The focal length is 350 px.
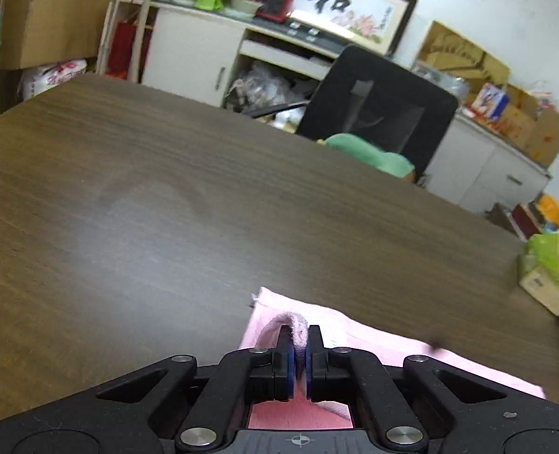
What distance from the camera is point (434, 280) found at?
1.225 feet

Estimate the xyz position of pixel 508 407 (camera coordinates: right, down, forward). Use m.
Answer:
(0.048, 0.038, 0.055)

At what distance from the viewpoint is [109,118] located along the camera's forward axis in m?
0.418

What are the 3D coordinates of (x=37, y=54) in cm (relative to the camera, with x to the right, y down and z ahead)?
(-100.3, -72.4, 105.0)

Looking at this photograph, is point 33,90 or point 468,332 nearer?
point 468,332

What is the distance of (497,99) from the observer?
144.4cm

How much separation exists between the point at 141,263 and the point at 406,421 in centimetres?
24.0

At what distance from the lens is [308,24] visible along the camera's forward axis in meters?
1.680

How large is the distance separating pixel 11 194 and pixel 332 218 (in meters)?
0.348

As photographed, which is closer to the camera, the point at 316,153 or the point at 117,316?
the point at 117,316

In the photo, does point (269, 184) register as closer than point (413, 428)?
No

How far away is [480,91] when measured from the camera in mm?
1567

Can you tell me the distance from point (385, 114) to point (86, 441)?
1.140 metres

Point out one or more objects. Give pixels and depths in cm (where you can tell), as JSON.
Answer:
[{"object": "pink towel", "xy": [360, 332]}, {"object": "black office chair", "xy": [379, 107], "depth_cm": 105.3}, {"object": "dark wooden table", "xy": [154, 214], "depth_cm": 30.6}]

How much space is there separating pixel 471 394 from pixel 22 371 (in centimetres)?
22.8

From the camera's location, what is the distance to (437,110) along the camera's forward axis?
960 millimetres

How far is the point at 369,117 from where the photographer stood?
42.41 inches

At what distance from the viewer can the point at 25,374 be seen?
0.156 metres
